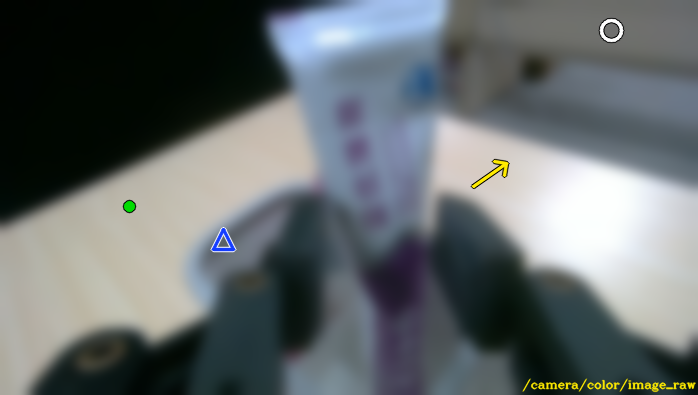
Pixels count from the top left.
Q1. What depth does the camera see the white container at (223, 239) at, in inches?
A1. about 6.3 inches

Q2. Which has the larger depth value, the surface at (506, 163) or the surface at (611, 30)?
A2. the surface at (611, 30)

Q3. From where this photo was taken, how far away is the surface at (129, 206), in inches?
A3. about 14.5 inches

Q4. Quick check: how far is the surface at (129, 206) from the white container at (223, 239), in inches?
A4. about 10.6 inches

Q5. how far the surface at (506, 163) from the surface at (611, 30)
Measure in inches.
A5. about 46.2 inches

